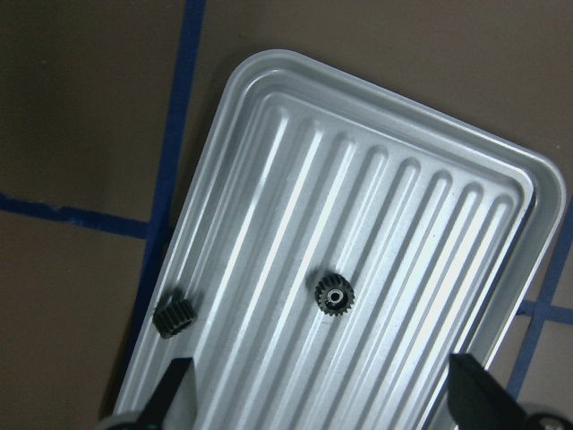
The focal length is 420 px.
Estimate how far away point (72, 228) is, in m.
0.229
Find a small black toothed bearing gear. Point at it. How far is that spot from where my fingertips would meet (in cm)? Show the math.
Where the fingertips would meet: at (318, 365), depth ≈ 16.0 cm
Small black toothed bearing gear: at (335, 293), depth ≈ 23.7 cm
Forward = object depth - fingertip depth = 23.7 - 16.0 = 7.7 cm
Right of the fingertips ≈ 1.5 cm
Down from the fingertips ≈ -1.3 cm
Straight-line distance = sqrt(forward^2 + right^2 + down^2) = sqrt(7.7^2 + 1.5^2 + (-1.3)^2) = 8.0 cm
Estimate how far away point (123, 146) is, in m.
0.222
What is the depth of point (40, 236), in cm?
22.9
